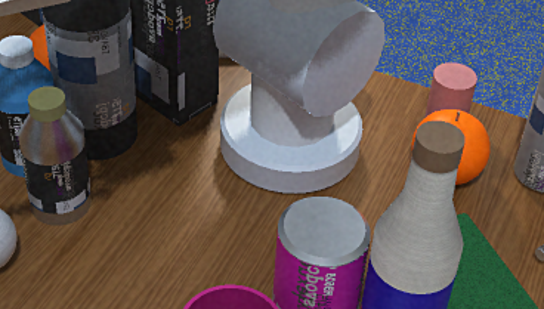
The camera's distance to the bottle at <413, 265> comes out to 63 cm.
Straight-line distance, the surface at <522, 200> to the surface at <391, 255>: 28 cm.
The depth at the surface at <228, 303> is 69 cm.
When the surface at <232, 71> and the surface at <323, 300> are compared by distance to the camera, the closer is the surface at <323, 300>.
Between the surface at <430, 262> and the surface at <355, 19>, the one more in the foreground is the surface at <430, 262>.
